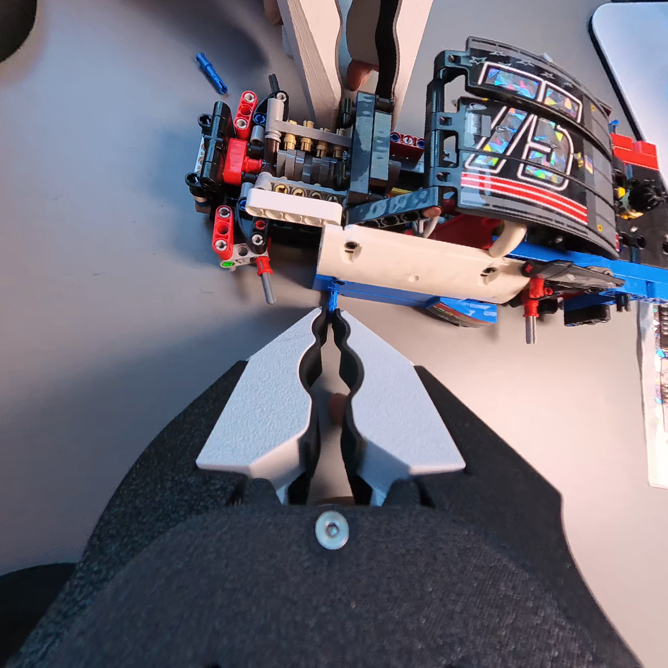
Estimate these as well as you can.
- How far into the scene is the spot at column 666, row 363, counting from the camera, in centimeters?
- approximately 18.2 centimeters
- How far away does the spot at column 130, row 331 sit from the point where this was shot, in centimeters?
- approximately 13.8 centimeters
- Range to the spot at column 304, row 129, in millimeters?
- approximately 131 millimeters
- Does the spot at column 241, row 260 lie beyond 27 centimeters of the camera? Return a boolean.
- false
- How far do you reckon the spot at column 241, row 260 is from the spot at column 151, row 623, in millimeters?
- approximately 118 millimeters
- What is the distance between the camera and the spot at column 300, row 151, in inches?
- approximately 5.2 inches
